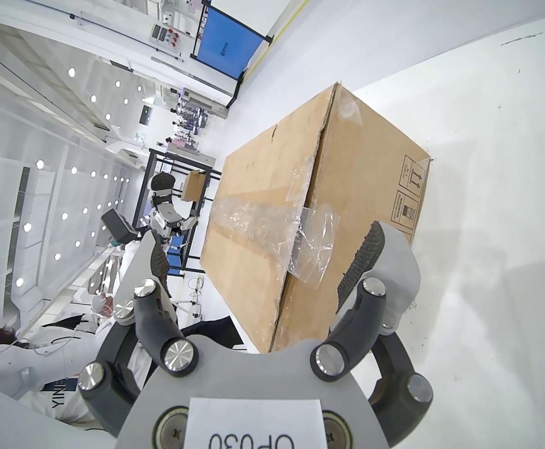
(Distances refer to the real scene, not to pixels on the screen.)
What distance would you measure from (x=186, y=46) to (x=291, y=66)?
2.656 meters

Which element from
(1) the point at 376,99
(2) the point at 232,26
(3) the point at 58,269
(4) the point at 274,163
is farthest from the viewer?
(3) the point at 58,269

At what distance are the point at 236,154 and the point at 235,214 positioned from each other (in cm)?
13.0

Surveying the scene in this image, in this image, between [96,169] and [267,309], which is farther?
[96,169]

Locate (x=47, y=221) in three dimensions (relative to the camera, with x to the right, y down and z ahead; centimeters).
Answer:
(-484.1, -1.0, 458.0)

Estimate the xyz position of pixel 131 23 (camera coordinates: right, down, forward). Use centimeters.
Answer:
(-210.4, -335.0, 317.3)

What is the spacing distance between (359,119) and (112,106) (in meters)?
6.755

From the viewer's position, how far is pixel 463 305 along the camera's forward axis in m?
0.174

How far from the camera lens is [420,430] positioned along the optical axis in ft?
0.579

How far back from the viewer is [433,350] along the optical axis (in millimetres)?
186

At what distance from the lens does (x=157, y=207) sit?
1.512 ft

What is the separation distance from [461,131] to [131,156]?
6970 mm

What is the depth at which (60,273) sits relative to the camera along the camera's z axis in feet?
17.199

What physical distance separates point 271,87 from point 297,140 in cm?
292.7

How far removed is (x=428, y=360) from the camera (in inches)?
7.41

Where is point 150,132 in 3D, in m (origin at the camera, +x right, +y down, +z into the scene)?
(-2.766, -2.292, 5.213)

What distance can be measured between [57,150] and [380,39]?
615.9cm

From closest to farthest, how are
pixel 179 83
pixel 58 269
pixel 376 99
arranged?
pixel 376 99
pixel 179 83
pixel 58 269

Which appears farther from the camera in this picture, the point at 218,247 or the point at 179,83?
the point at 179,83

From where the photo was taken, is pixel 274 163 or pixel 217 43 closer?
pixel 274 163

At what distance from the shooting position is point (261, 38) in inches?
123.56

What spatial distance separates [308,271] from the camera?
0.169m

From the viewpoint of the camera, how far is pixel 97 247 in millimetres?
5916
